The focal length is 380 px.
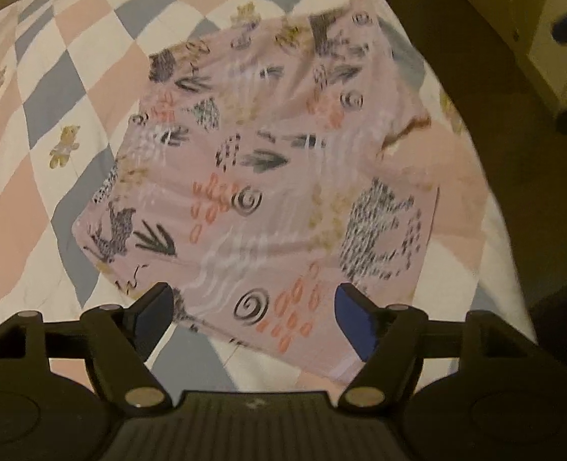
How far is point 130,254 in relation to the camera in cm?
36.1

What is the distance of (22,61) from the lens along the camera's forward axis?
55.8 cm

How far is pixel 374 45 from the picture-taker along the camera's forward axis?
1.539 ft

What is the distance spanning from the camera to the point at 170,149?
405 mm

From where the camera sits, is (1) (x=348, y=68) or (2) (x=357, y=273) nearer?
(2) (x=357, y=273)

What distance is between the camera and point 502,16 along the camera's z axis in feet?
4.08

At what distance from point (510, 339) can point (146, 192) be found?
0.38 m

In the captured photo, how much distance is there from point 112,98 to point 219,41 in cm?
18.5

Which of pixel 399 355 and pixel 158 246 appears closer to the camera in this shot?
pixel 399 355

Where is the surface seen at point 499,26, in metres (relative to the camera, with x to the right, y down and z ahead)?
(1.012, -0.888, 1.296)

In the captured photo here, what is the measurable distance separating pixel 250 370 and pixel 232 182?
18.9cm

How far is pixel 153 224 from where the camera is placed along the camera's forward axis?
0.38 meters

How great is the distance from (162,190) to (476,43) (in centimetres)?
157.1

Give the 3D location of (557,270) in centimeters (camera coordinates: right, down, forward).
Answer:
(83.5, 14.0, 90.5)

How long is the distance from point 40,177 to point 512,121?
1.42m

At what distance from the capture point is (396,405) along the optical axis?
0.06m

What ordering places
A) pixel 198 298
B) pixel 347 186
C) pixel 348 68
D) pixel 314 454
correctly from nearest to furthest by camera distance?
pixel 314 454 < pixel 198 298 < pixel 347 186 < pixel 348 68

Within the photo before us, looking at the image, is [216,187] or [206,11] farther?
[206,11]

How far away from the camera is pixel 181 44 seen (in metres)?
0.51

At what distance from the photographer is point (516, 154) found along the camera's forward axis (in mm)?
1086

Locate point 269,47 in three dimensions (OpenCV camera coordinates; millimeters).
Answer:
(-16, -250, 466)

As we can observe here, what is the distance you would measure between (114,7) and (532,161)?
4.340ft

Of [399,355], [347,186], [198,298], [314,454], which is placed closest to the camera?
[314,454]
